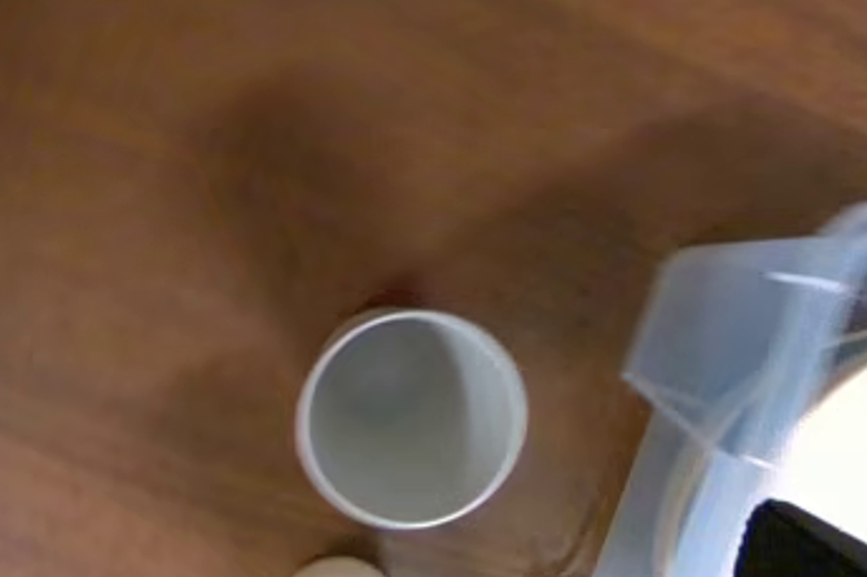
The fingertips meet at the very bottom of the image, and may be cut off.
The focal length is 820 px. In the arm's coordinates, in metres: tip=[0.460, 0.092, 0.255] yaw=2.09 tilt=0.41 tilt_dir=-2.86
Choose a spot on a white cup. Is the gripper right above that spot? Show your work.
White cup: at (414, 406)
Spot straight below the gripper: (293, 302)
Gap right in the picture ~ 0.054 m
Gap up in the picture ~ -0.046 m
Picture right, in the arm's axes = (cos(yaw), sin(yaw)) = (cos(2.09), sin(2.09)) = (-0.496, 0.868)
Picture up, in the arm's axes = (-sin(yaw), cos(yaw)) = (-0.868, -0.496)
Move = gap right * picture right + gap up * picture up = 0.054 * (-0.496, 0.868) + (-0.046) * (-0.868, -0.496) = (0.013, 0.070) m
Target = tip + move = (0.460, 0.092) + (0.013, 0.070) = (0.473, 0.162) m
Distance to move = sqrt(0.013**2 + 0.070**2) = 0.071 m
Lined up (within 0.02 m)? 0.071 >= 0.02, so no
